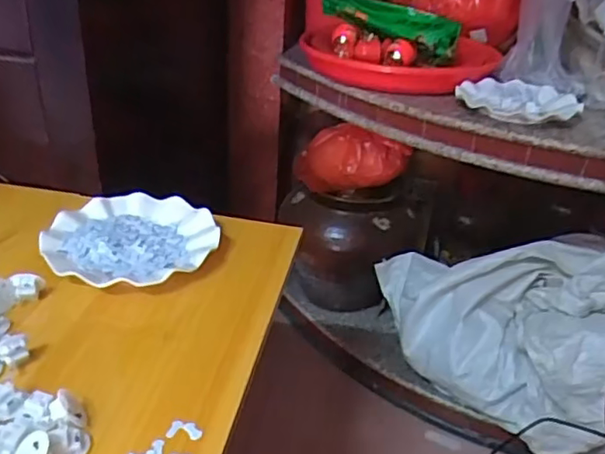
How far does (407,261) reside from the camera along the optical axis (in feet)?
3.868

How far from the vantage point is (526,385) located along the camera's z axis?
964 millimetres

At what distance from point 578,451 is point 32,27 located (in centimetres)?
99.0

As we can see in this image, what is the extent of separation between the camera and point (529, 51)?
0.972m

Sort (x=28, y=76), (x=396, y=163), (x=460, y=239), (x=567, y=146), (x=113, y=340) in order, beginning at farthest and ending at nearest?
1. (x=460, y=239)
2. (x=396, y=163)
3. (x=567, y=146)
4. (x=28, y=76)
5. (x=113, y=340)

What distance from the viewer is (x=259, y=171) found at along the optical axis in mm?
1377

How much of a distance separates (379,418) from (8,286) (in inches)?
32.14

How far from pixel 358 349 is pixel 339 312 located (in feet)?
0.378

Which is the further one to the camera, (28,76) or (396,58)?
(396,58)

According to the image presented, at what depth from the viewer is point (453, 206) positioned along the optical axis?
153.1 centimetres

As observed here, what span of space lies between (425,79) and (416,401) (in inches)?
23.90

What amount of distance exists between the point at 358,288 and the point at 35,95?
2.469ft

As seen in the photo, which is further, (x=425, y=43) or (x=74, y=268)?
(x=425, y=43)

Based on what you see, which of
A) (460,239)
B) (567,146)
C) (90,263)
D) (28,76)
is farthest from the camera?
(460,239)

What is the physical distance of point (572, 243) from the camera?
1.064 meters

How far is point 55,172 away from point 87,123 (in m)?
0.093

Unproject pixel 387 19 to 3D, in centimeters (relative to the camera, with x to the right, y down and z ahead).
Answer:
(15.3, -37.4, 105.4)

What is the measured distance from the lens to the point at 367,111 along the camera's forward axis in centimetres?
97.7

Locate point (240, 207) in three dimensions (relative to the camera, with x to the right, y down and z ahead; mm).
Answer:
(-161, -51, 1516)

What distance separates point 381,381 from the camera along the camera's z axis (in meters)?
1.166

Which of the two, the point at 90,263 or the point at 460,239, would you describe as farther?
the point at 460,239

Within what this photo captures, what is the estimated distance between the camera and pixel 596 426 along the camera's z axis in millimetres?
927

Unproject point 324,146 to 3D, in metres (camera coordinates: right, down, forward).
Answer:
(0.044, -0.161, 1.171)
